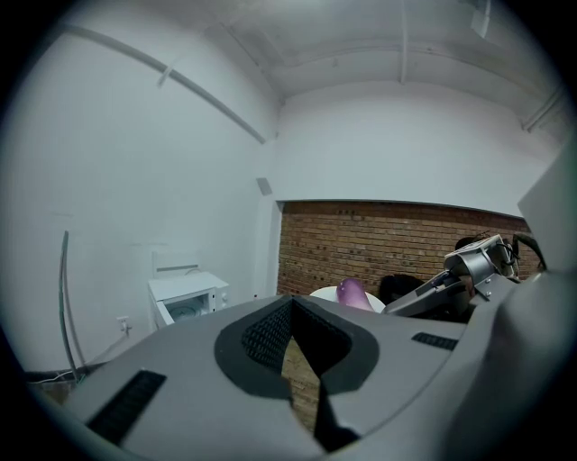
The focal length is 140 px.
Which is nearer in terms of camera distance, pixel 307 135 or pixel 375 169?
pixel 375 169

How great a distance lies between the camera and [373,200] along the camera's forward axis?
1122 millimetres

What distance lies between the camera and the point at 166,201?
70.4 centimetres

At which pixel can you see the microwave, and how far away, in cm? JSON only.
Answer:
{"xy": [187, 302], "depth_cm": 75.7}

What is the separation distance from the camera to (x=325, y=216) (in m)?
1.464

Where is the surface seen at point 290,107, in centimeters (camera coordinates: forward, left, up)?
(152.3, -1.3, 170.5)

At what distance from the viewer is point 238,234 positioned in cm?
130.5

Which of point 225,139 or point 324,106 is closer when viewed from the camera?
point 225,139

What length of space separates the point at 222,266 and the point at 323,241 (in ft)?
3.453

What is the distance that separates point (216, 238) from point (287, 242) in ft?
2.699

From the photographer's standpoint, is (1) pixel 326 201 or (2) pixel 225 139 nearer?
(2) pixel 225 139

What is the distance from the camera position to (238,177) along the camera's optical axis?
4.072ft

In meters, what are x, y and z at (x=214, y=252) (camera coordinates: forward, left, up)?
(1.067, 0.647, -0.199)

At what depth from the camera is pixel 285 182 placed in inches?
58.89

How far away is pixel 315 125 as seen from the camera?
1.358 metres

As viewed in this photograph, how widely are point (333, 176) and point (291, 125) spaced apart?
92.5 cm

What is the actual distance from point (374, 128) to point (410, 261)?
140.1 centimetres

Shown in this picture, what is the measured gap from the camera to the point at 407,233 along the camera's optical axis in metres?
1.092
